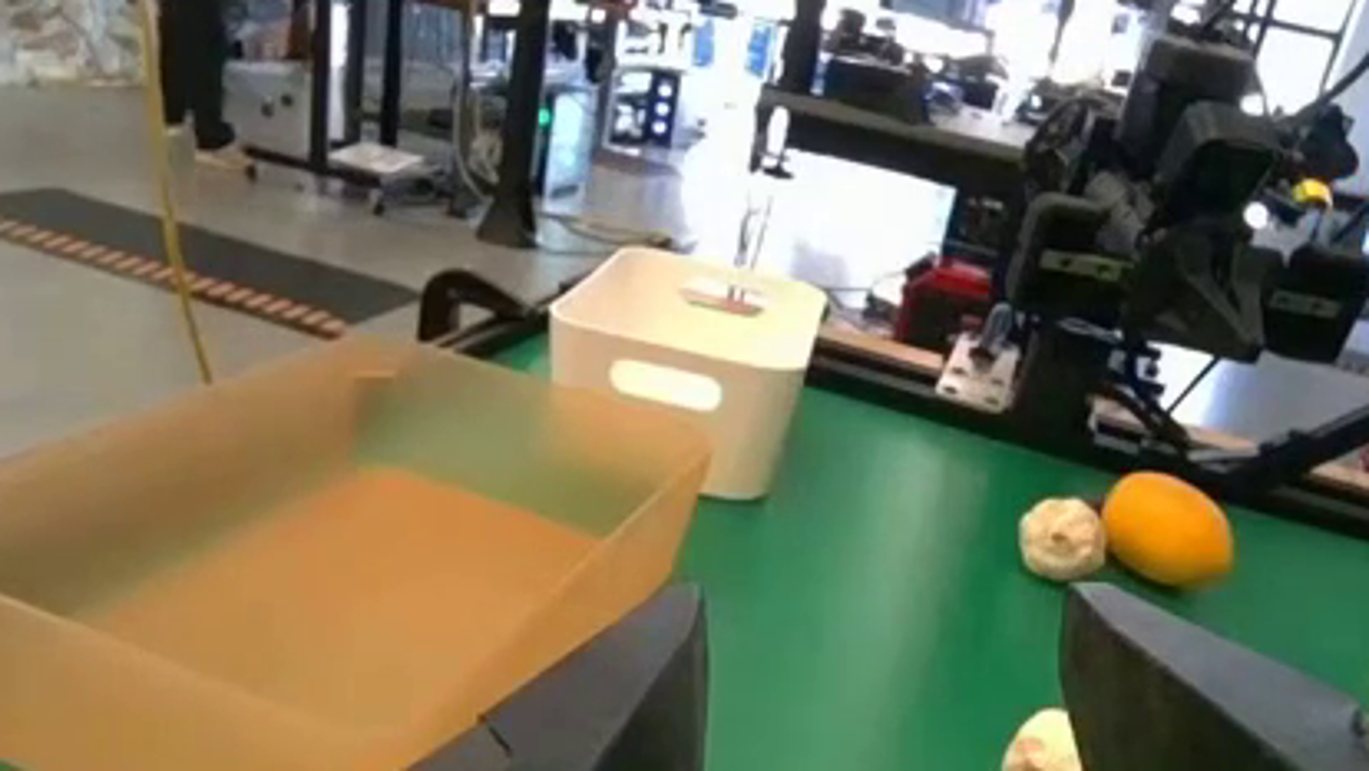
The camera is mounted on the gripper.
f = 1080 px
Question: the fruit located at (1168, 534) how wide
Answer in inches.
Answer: approx. 2.9 inches

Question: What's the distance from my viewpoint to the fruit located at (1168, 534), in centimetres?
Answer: approx. 57.7 centimetres

